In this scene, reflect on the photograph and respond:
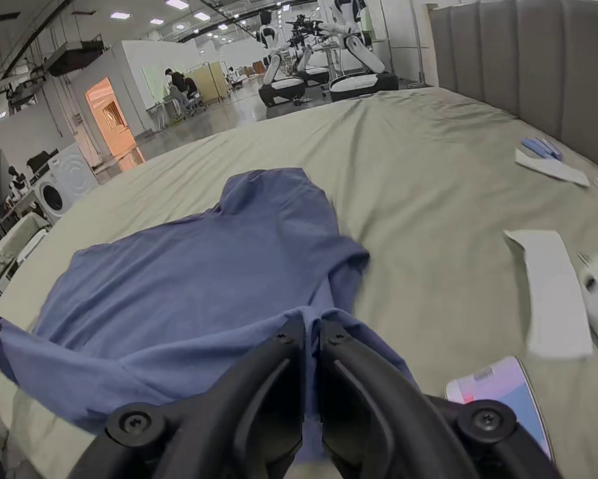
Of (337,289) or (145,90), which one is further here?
(145,90)

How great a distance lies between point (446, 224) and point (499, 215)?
0.080 meters

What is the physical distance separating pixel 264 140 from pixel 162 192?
32.8cm

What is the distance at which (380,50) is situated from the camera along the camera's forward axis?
323.5 centimetres

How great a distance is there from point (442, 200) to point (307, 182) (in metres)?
0.204

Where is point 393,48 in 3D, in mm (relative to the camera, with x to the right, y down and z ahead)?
(1482, -2992, 2851)

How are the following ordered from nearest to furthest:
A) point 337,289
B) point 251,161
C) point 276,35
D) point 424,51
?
point 337,289 < point 251,161 < point 424,51 < point 276,35

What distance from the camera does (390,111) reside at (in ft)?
2.031

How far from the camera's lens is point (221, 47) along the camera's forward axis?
576.9cm

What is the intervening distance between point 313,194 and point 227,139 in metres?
0.619

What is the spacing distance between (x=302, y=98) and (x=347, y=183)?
3.572 meters

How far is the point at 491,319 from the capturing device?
163mm

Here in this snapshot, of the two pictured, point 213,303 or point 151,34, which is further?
point 151,34

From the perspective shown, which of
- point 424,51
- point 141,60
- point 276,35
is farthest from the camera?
point 141,60

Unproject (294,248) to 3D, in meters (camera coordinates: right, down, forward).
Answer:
(-0.005, 0.010, 0.282)

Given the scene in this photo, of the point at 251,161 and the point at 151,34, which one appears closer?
the point at 251,161

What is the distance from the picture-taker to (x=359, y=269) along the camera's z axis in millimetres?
242

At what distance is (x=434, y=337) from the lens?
0.175m

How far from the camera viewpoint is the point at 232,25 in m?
5.337

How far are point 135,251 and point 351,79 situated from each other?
96.88 inches

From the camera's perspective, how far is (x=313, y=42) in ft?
11.773

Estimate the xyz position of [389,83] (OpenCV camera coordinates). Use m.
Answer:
(0.887, -1.526, 1.962)

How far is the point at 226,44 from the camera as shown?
225.39 inches
